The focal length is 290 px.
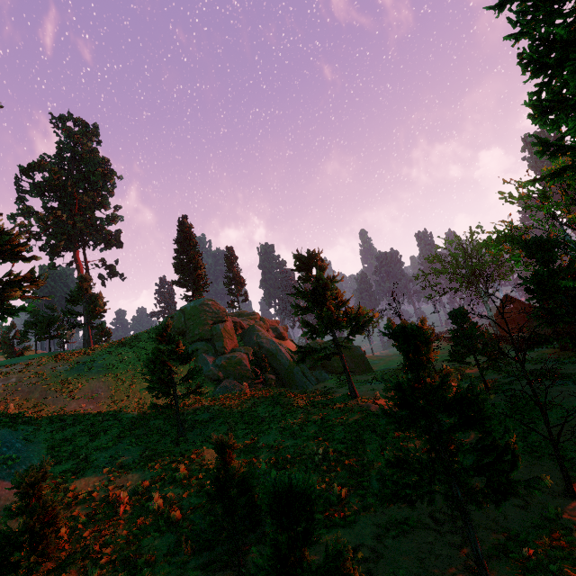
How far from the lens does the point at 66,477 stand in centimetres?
1175

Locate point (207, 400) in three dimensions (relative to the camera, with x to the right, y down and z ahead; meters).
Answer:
(-6.11, 8.50, 21.84)

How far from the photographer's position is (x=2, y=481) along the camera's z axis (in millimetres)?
11141

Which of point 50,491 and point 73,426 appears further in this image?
point 73,426

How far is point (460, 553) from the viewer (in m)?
7.68

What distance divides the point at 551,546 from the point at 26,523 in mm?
12716

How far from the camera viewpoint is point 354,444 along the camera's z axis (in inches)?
552

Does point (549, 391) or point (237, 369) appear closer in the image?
point (549, 391)

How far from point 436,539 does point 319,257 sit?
17.5 m

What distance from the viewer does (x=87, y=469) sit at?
12.4m

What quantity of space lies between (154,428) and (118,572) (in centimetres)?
833

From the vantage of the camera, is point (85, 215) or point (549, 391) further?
point (85, 215)

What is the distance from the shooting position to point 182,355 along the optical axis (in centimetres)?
1612

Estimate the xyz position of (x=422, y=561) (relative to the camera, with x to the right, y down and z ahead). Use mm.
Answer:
(3519, 7143, 7531)

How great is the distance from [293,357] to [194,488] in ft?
69.0

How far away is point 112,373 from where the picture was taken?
26.3m

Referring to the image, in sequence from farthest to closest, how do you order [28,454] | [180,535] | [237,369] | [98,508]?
[237,369] > [28,454] > [98,508] > [180,535]

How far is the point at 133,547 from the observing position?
29.1 feet

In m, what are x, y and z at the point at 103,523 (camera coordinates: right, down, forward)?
(-6.35, 8.08, 9.88)

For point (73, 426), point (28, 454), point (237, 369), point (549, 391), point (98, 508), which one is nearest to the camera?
point (98, 508)

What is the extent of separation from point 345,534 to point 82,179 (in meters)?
59.6

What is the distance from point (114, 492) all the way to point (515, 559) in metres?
13.2

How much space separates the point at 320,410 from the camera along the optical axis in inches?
715
